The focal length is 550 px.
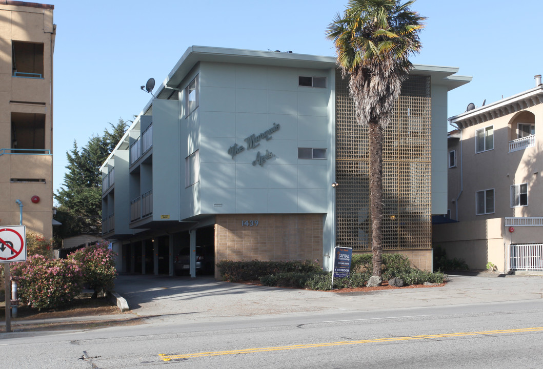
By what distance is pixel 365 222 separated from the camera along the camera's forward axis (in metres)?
25.0

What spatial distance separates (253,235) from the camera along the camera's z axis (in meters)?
24.2

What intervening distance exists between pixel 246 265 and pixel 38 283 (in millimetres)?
9523

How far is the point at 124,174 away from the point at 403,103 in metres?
20.9

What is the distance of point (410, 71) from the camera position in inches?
974

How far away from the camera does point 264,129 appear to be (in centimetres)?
2436

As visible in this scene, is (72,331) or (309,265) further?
(309,265)

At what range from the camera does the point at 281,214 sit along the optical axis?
81.0 ft

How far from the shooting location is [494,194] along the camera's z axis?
3288 cm

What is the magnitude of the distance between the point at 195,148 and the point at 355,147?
23.6 ft

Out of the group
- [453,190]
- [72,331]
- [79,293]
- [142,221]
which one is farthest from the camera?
[453,190]

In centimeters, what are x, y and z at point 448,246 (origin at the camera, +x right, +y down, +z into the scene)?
(1008, 352, 3136)

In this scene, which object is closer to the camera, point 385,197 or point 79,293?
point 79,293

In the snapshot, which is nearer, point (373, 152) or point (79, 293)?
point (79, 293)

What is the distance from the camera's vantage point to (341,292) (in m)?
18.8

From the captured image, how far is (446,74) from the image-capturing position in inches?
1016

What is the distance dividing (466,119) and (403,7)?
1606cm

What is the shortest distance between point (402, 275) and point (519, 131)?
52.2 ft

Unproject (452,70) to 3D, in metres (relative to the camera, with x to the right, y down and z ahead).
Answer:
(8.43, -5.29, 25.64)

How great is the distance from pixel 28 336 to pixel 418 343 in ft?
25.2

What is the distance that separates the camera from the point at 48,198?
720 inches

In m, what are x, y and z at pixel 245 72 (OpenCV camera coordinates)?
(-1.15, -4.96, 24.23)

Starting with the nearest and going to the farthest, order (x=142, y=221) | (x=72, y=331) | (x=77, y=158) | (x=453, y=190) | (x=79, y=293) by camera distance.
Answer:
1. (x=72, y=331)
2. (x=79, y=293)
3. (x=142, y=221)
4. (x=453, y=190)
5. (x=77, y=158)
